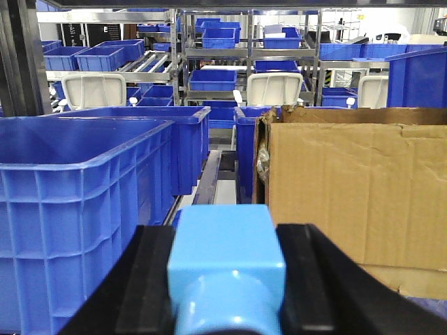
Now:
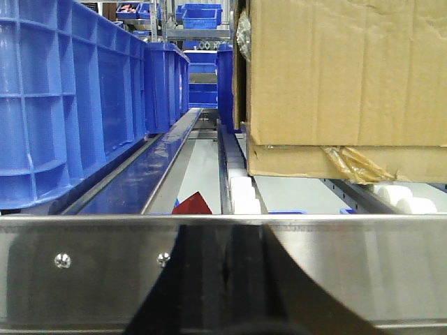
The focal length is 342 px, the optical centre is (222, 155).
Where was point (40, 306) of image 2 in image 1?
out of view
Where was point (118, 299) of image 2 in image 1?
out of view
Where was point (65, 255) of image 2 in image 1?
out of view
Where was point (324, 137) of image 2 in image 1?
hidden
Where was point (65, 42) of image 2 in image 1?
[113, 187]
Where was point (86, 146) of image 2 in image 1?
hidden
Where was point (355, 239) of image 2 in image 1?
out of view
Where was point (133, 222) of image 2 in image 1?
out of view
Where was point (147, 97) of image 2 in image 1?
[172, 166]
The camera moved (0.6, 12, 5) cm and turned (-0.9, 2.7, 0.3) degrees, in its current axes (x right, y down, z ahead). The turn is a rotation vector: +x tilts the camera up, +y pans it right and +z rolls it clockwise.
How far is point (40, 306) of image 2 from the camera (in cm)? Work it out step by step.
Same point in image 1: out of view, so can't triangulate
Depth ≈ 20.1 cm
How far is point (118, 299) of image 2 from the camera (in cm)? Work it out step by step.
Same point in image 1: out of view, so can't triangulate
Depth ≈ 20.3 cm
